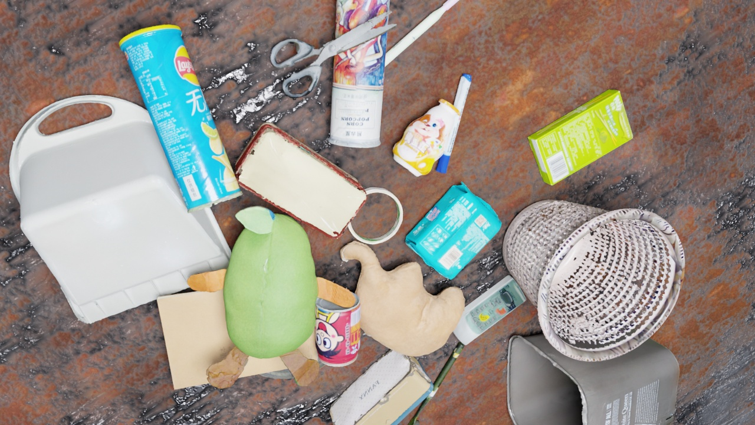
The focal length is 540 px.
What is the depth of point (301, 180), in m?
0.687
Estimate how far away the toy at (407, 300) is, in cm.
82.9
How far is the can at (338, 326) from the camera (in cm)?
79.3
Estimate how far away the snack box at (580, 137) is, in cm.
84.9
